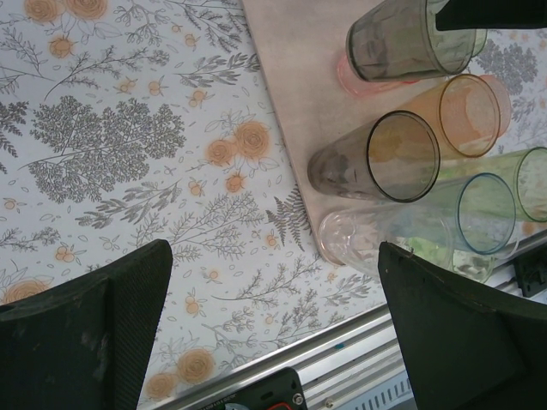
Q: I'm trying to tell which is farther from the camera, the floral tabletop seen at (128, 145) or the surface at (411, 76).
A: floral tabletop seen at (128, 145)
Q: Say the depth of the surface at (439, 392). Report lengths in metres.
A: 0.095
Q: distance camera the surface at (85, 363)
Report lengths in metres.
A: 0.082
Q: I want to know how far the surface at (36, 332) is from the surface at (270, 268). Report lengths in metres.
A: 0.349
